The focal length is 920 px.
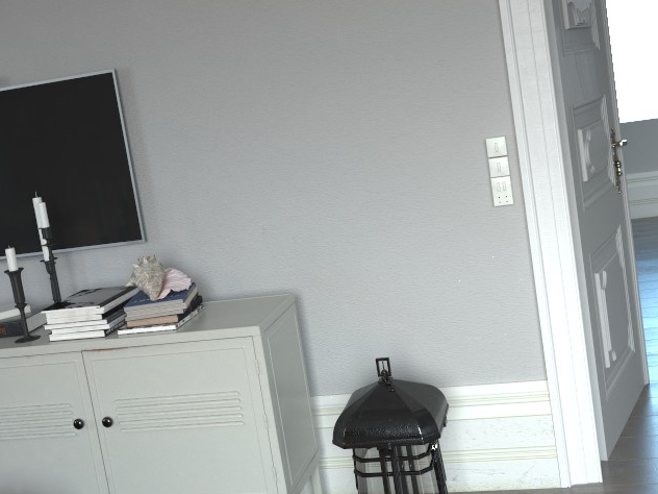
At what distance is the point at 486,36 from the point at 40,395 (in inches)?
70.2

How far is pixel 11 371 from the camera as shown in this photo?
9.49 feet

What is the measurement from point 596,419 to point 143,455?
1518 mm

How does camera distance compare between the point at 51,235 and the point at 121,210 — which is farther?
the point at 121,210

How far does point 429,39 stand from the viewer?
9.53 feet

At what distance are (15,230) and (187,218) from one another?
0.66 m

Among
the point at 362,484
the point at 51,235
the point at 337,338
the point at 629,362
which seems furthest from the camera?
the point at 629,362

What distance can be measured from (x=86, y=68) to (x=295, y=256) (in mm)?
980

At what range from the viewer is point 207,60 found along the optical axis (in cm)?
309

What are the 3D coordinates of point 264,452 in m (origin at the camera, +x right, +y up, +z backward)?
(-0.19, -0.60, -2.75)

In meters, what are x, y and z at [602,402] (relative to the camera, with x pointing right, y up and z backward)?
(0.93, -0.53, -3.19)

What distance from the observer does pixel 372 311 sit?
10.3ft

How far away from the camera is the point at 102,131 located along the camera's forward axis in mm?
3184

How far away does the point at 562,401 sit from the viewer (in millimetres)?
3019

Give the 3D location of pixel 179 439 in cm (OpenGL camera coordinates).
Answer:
(-45, -58, -280)

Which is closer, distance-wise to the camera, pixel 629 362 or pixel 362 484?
pixel 362 484

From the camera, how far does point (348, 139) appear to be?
3.03m

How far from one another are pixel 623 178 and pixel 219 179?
64.7 inches

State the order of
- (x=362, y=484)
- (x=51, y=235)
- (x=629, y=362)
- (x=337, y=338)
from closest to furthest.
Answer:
(x=362, y=484) → (x=51, y=235) → (x=337, y=338) → (x=629, y=362)

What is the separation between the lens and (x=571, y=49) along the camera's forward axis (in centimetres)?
315

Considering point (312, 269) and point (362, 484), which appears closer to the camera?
point (362, 484)

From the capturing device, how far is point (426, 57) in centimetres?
292

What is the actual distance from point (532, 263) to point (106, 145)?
59.0 inches
